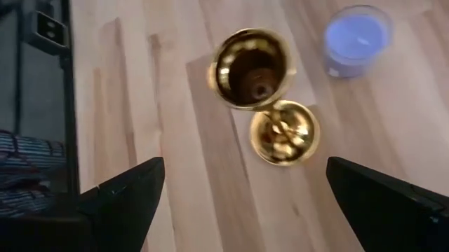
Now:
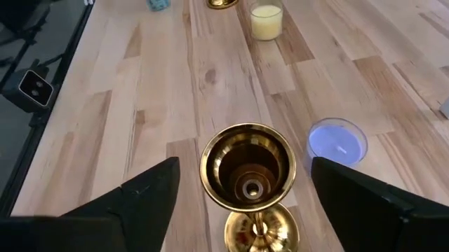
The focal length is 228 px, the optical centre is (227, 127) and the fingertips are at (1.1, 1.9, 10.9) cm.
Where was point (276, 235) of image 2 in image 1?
[295, 131]
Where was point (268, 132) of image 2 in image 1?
[263, 34]
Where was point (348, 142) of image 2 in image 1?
[371, 32]
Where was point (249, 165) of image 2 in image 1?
[255, 70]
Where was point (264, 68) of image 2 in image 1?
out of view
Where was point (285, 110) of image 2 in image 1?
[302, 6]
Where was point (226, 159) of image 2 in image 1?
[233, 69]
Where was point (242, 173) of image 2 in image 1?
[251, 79]
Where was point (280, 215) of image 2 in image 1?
[300, 115]
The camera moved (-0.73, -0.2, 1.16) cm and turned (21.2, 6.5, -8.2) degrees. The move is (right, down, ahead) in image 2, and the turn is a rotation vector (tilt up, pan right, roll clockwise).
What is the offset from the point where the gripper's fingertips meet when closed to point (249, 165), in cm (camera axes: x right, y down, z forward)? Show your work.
Same point in image 1: (255, 70)
Lens distortion: small
With the camera's turn undone = (255, 70) rotated by (-21.2, -6.5, 8.2) degrees = (230, 158)
Shift in x = 230 - 249 = -19 px
Pixels from centre = 230 - 227 = 3 px
Depth = (focal length * move right - pixels from centre * move ahead) / shift = (228 * (-0.73) - 3 * 1.16) / (-19) = (-166.44 - 3.48) / (-19) = -169.92 / (-19) = 8.9 cm
Right of the camera = (x - centre x) * depth / focal length = (249 - 227) * 8.9 / 228 = 0.9 cm
Down from the camera = (y - centre y) * depth / focal length = (165 - 127) * 8.9 / 228 = 1.5 cm
From the fingertips = (right, down, depth) - fingertips = (0.9, 1.5, 8.9) - (1.1, 1.9, 10.9) = (-0.2, -0.4, -2.0) cm
If I closed now, would that point be between the fingertips? maybe
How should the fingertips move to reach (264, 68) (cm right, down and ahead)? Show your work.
Same point in image 1: out of view, so can't triangulate
Depth: about 33.1 cm
Right of the camera = (x - centre x) * depth / focal length = (264 - 227) * 33.1 / 228 = 5.4 cm
Down from the camera = (y - centre y) * depth / focal length = (68 - 127) * 33.1 / 228 = -8.6 cm
From the fingertips = (right, down, depth) - fingertips = (5.4, -8.6, 33.1) - (1.1, 1.9, 10.9) = (4.3, -10.5, 22.2) cm
If I closed now, would that point be between the fingertips? no
